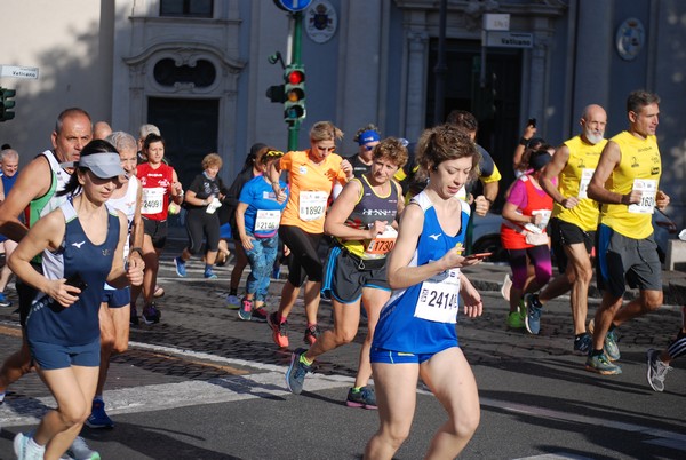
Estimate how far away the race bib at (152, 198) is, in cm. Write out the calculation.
Edge pixels: (153, 187), (153, 214)
Real size ~ 25.7 cm
Size in pixels = 214 - 187 = 27 px
Focal length ~ 1390 px
Distance = focal length * real size / size in pixels = 1390 * 25.7 / 27 = 1323.1 cm
